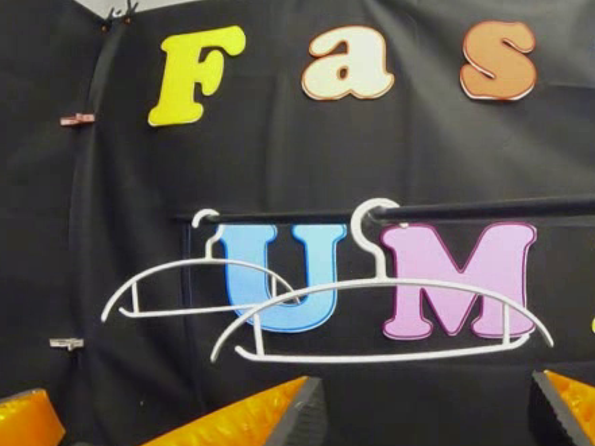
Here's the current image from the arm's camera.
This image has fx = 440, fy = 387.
the spot at 316,320 camera range ... 101 cm
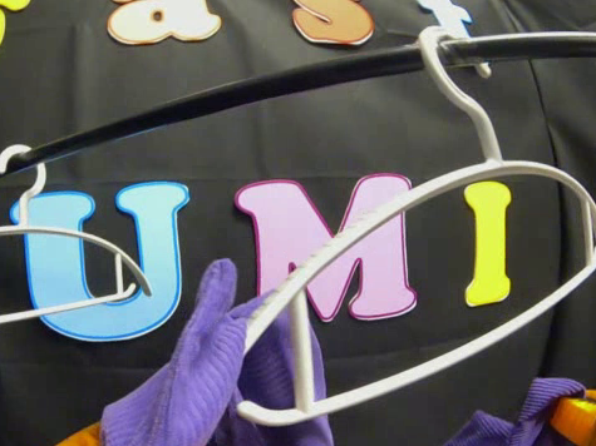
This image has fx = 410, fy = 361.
the spot at 259,138 camera range ... 75 cm
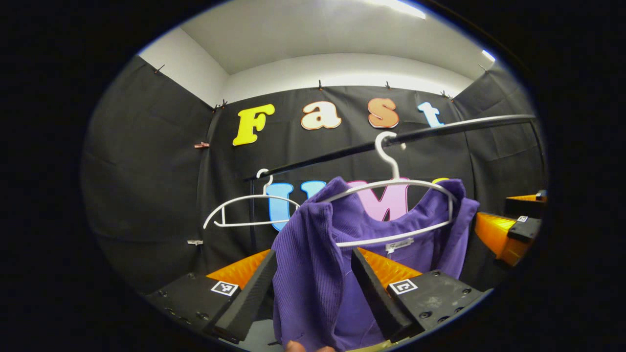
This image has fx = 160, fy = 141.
the spot at 281,289 camera range ... 17 cm
